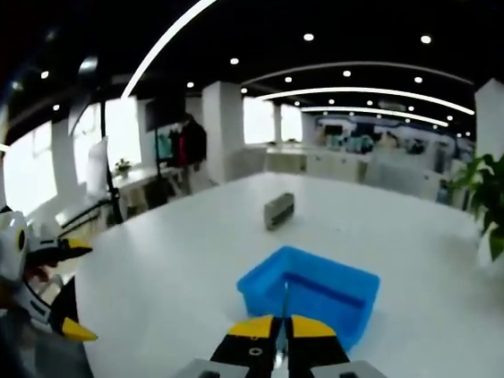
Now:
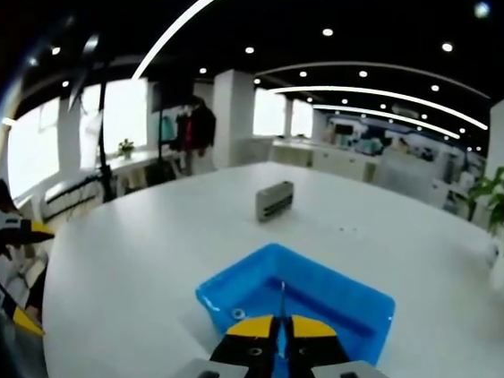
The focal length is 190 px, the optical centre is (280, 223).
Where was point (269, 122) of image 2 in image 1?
[258, 129]
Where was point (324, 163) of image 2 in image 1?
[317, 166]
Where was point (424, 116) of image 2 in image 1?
[411, 108]
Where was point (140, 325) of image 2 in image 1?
[186, 323]
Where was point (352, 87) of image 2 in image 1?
[337, 87]
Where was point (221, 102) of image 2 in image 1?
[210, 115]
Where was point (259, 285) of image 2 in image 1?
[278, 279]
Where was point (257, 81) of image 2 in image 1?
[244, 90]
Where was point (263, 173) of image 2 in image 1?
[262, 184]
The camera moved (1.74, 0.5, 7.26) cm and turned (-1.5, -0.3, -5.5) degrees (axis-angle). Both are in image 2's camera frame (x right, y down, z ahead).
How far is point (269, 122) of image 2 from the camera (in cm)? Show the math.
In image 1: (258, 129)
Lens distortion: too large to triangulate
Depth ~ 494.2 cm
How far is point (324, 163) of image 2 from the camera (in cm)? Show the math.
In image 1: (317, 166)
Lens distortion: small
Without the rotation = (317, 166) rotated by (1.5, 0.3, 5.5) degrees = (324, 164)
Parallax in y = 164 - 163 = 1 px, too small to triangulate
Depth ~ 259.7 cm
